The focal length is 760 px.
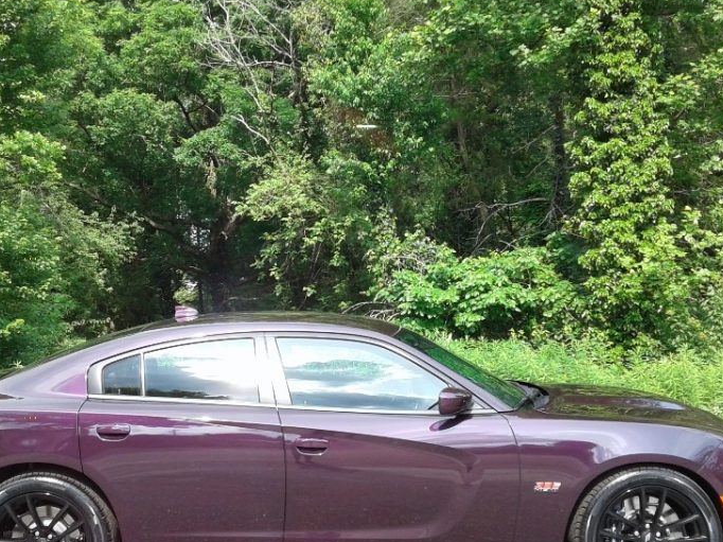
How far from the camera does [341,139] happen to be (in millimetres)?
20019

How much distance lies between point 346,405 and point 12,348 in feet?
51.7

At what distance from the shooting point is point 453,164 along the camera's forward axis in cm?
2010

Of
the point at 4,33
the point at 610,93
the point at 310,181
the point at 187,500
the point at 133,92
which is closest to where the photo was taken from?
the point at 187,500

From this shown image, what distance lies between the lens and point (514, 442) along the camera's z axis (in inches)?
154

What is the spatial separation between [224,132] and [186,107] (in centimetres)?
338

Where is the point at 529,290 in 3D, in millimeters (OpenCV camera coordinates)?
(3311, 376, 15178)

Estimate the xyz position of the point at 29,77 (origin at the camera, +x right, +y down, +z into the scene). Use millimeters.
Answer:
(-7763, -4508, 17280)

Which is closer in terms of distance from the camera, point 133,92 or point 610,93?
point 610,93

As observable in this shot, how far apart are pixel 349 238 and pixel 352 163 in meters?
2.32

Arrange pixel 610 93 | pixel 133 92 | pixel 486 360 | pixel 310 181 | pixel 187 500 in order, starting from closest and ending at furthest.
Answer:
pixel 187 500
pixel 486 360
pixel 610 93
pixel 310 181
pixel 133 92

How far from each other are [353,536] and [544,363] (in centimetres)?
539

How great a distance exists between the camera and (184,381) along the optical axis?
4.01 metres

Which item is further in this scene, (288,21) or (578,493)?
(288,21)

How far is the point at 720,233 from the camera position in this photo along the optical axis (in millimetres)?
14213

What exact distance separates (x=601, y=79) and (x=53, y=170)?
40.6 ft

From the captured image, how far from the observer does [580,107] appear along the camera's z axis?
48.6ft

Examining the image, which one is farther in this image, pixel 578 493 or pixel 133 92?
pixel 133 92

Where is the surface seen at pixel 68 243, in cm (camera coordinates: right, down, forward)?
(-873, -82, 2211)

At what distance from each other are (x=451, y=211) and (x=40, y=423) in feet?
54.8

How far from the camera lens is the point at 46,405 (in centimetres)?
389

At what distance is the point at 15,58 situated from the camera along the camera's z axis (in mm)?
17322

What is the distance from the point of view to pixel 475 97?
1902 centimetres
